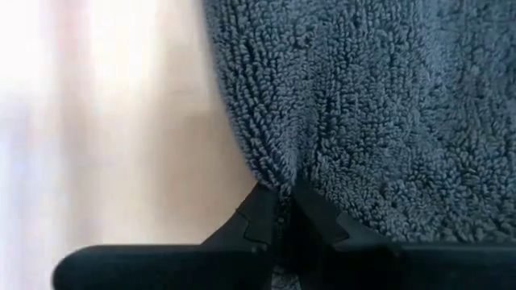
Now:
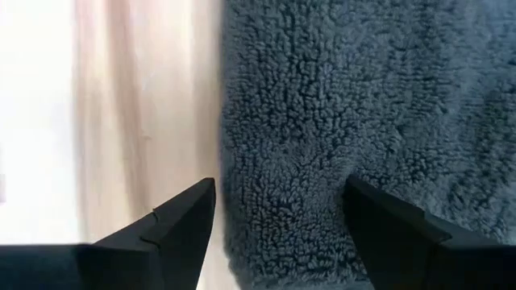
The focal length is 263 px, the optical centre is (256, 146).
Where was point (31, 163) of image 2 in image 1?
out of view
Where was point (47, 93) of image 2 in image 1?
out of view
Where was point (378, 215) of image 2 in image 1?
on the gripper
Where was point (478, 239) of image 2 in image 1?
on the gripper
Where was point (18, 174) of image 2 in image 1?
out of view
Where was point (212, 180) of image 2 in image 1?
on the gripper
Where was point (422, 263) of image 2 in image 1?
on the gripper
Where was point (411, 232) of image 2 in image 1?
on the gripper
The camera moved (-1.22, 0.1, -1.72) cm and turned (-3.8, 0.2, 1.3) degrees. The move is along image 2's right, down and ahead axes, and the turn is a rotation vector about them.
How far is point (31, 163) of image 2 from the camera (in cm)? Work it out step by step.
In image 1: out of view, so can't triangulate
Depth by eye ≈ 12.0 cm
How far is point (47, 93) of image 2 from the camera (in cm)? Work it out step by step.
In image 1: out of view, so can't triangulate
Depth by eye ≈ 11.8 cm
